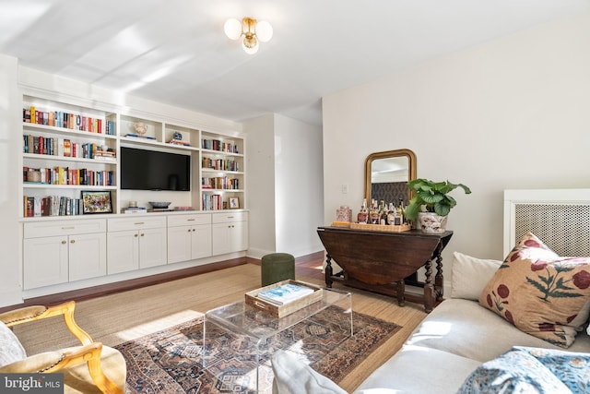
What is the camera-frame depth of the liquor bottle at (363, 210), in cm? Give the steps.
Edges: (363, 199), (362, 223)
Real size across the view: about 26.2 cm
Apparent size = sqrt((363 - 362)^2 + (223 - 199)^2) = 24 px
Focal length: about 280 px
Distance from the camera = focal length * real size / apparent size = 280 * 26.2 / 24 = 305.7 cm
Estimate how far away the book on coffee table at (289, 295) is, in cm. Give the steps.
Edges: (257, 296), (315, 291)
Real size across the view: about 37.8 cm
Apparent size = sqrt((315 - 257)^2 + (296 - 291)^2) = 58 px
Distance from the camera = focal length * real size / apparent size = 280 * 37.8 / 58 = 182.5 cm
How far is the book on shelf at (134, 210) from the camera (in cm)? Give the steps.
Edges: (121, 210), (147, 210)
Real size across the view: about 33.8 cm
Apparent size = 147 - 121 = 26 px
Distance from the camera = focal length * real size / apparent size = 280 * 33.8 / 26 = 364.0 cm
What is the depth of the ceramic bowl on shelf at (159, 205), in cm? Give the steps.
Edges: (148, 204), (170, 204)
Real size across the view: about 32.0 cm
Apparent size = 170 - 148 = 22 px
Distance from the camera = focal length * real size / apparent size = 280 * 32.0 / 22 = 407.3 cm
